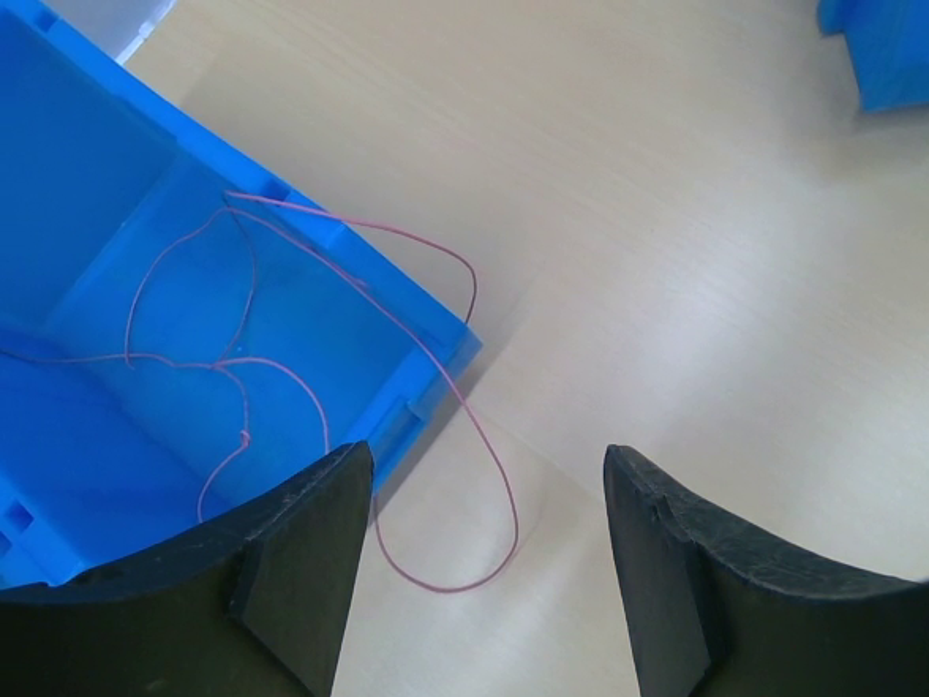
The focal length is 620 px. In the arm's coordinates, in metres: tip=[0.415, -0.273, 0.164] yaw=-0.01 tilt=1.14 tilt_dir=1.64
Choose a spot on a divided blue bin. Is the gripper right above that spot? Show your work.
Divided blue bin: pixel (111, 446)
Spot straight below the gripper: (554, 497)
Offset right in the image: about -0.198 m
Offset up in the image: about 0.023 m
Image right, in the arm's axes = (cos(yaw), sin(yaw)) = (cos(-0.01), sin(-0.01)) = (1.000, -0.010)
Image up, in the arm's axes = (-sin(yaw), cos(yaw)) = (0.010, 1.000)
Move = offset right * image right + offset up * image up = -0.198 * (1.000, -0.010) + 0.023 * (0.010, 1.000) = (-0.198, 0.025) m
New position = tip + move = (0.415, -0.273) + (-0.198, 0.025) = (0.217, -0.248) m
Distance to move = sqrt((-0.198)^2 + 0.025^2) = 0.200 m
Lined up (within 0.02 m)? 0.200 >= 0.02, so no
